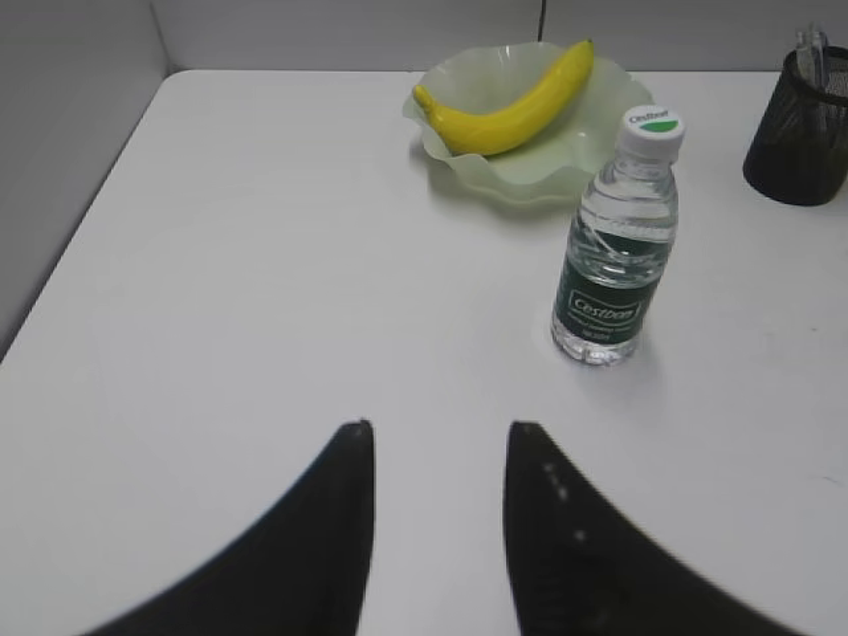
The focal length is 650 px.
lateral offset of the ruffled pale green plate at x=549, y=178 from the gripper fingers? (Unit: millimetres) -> 91 millimetres to the right.
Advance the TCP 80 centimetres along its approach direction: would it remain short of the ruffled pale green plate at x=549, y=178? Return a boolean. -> False
